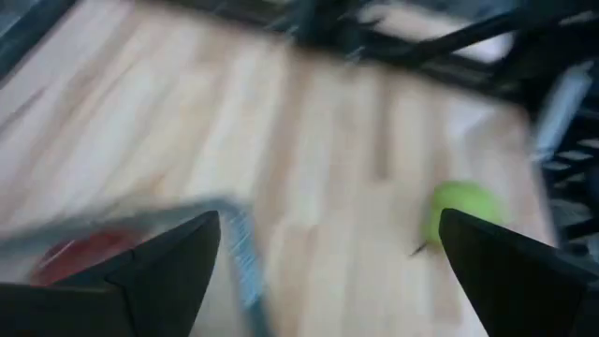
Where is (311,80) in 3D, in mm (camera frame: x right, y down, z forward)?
(13, -133, 440)

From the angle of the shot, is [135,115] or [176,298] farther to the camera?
[135,115]

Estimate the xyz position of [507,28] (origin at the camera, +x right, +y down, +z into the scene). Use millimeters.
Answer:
(284, -198, 414)

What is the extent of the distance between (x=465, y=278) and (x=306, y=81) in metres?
0.382

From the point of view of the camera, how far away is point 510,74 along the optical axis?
0.353 metres

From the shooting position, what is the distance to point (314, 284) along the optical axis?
0.313 meters

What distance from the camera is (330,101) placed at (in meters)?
0.428

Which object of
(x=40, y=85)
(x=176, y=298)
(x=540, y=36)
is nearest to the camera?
(x=176, y=298)

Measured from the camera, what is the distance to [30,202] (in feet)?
0.966

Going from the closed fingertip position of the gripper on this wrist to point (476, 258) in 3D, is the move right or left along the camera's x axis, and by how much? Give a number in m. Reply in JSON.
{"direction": "right", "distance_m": 0.040}

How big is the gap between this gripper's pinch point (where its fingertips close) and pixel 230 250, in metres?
0.227

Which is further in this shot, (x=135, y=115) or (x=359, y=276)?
(x=135, y=115)

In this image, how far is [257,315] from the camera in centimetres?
28.9

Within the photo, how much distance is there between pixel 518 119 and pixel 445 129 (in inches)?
5.80

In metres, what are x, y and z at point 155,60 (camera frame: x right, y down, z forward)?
(-0.196, -0.149, 0.403)

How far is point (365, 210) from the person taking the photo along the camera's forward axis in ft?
1.188

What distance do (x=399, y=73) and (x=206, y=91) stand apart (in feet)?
0.977

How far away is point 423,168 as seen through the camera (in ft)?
1.335

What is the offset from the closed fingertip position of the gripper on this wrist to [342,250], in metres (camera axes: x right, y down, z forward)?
(0.034, 0.068, 0.225)

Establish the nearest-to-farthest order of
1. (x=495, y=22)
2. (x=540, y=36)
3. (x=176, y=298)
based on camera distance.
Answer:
(x=176, y=298)
(x=540, y=36)
(x=495, y=22)

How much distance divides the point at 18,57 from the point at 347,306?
0.480 meters

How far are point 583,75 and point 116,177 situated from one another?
649mm

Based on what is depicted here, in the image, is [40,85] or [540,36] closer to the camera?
[540,36]

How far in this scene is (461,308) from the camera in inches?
13.00

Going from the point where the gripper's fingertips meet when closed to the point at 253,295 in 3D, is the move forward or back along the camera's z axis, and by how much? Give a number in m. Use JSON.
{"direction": "forward", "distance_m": 0.186}

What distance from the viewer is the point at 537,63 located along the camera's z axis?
0.329m

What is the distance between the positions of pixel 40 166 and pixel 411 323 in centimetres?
41.9
